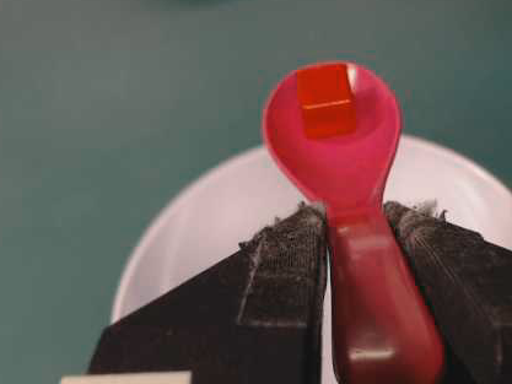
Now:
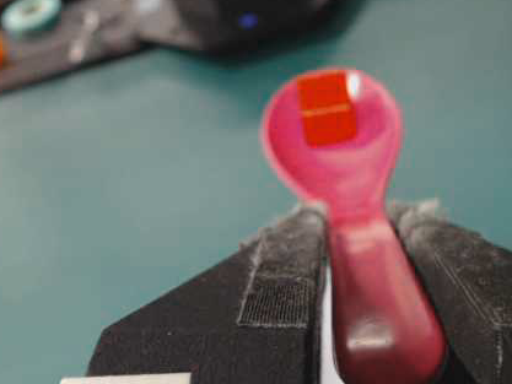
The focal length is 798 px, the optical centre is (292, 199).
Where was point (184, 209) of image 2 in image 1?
[112, 91]
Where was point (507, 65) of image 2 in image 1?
out of view
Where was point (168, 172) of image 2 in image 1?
[97, 52]
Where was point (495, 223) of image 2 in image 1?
[446, 116]
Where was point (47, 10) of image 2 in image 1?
out of view
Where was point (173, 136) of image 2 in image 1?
[104, 15]
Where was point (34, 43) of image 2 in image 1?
out of view
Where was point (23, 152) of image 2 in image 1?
out of view
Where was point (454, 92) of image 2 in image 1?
out of view
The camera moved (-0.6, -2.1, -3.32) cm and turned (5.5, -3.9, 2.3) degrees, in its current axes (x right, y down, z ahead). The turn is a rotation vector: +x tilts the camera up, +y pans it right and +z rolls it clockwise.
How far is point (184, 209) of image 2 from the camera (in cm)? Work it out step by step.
Same point in image 1: (112, 91)
Lens distortion: small
With the camera's turn undone = (112, 91) rotated by (-5.5, 3.9, -2.3) degrees = (167, 175)
Parallax in y = 175 − 209 = -34 px
Pixels from centre = 175 − 199 = -24 px
Depth = (focal length × move down − pixels from centre × move ahead) / parallax = (798 × (-2.1) − (-24) × (-3.32)) / (-34) = (-1675.8 − 79.68) / (-34) = -1755.48 / (-34) = 51.6 cm
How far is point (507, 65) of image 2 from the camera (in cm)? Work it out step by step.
Same point in image 1: out of view, so can't triangulate
Depth ≈ 54.7 cm
